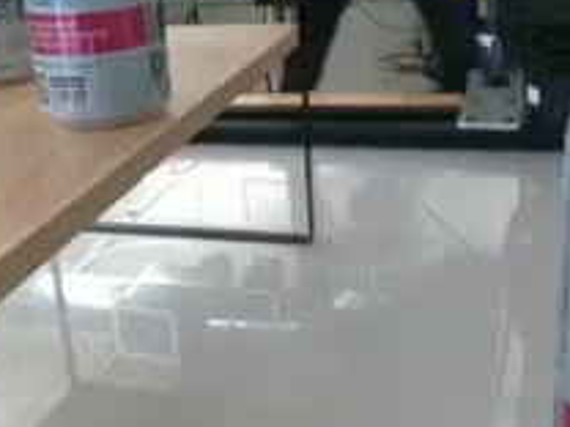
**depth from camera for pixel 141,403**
~446 mm

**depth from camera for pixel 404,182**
~701 mm

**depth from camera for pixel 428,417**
~427 mm

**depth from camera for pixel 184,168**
~764 mm

